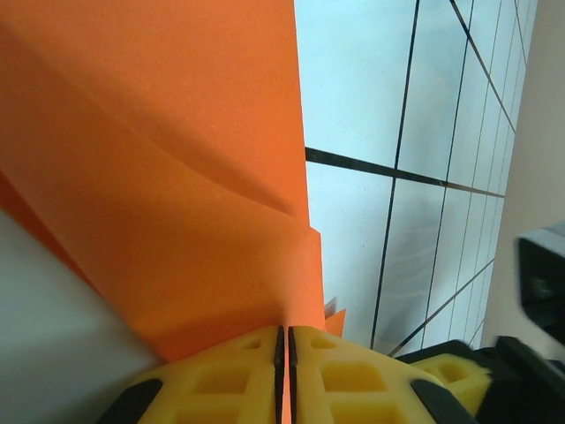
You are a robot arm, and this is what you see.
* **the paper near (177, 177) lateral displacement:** 2.1 centimetres to the left
